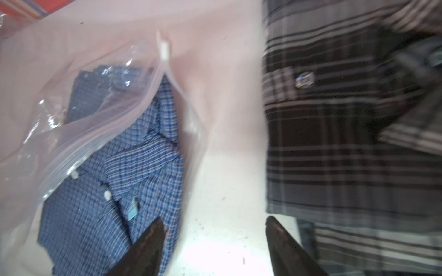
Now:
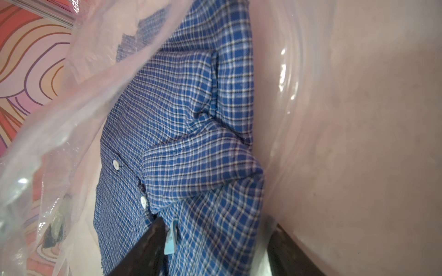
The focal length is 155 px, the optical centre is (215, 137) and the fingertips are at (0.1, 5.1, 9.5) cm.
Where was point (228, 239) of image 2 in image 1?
[168, 190]
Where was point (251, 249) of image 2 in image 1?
[180, 190]
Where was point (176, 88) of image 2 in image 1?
[134, 120]
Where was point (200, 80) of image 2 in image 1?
[150, 114]
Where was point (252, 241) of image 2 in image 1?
[181, 186]
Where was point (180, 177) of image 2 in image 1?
[139, 168]
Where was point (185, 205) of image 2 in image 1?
[142, 184]
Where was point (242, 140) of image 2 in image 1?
[173, 143]
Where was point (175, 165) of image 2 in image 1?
[134, 162]
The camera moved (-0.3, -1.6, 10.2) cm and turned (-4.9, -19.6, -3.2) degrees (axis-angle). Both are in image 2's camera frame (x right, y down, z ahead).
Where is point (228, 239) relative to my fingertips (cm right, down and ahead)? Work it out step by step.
Match in image 1: (168, 190)
Lens distortion: small
With the camera's turn undone = (168, 190) rotated by (4.9, 19.6, 3.2) degrees = (221, 172)
Shift in y = 172 - 239 = -67 px
Pixels from centre = 172 - 137 = 35 px
Depth = (focal length * move down - pixels from centre * move ahead) / shift = (155 * (-1.6) - 35 * 10.2) / (-67) = (-248 - 357) / (-67) = -605 / (-67) = 9.0 cm
Right of the camera ≈ 0.7 cm
Down from the camera ≈ 5.5 cm
Offset = (right, down, depth) - fingertips = (0.7, 5.5, 9.0) - (0.1, 5.1, 9.5) = (0.6, 0.4, -0.5) cm
If I closed now, would that point be between the fingertips? yes
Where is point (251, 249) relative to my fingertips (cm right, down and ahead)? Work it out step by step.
Match in image 1: (180, 190)
Lens distortion: small
With the camera's turn undone = (180, 190) rotated by (4.9, 19.6, 3.2) degrees = (231, 174)
Shift in y = 174 - 249 = -75 px
Pixels from centre = 174 - 137 = 37 px
Depth = (focal length * move down - pixels from centre * move ahead) / shift = (155 * (-1.6) - 37 * 10.2) / (-75) = (-248 - 377.4) / (-75) = -625.4 / (-75) = 8.3 cm
Right of the camera ≈ 2.0 cm
Down from the camera ≈ 5.6 cm
Offset = (right, down, depth) - fingertips = (2.0, 5.6, 8.3) - (0.1, 5.1, 9.5) = (1.9, 0.5, -1.2) cm
If I closed now, would that point be between the fingertips? yes
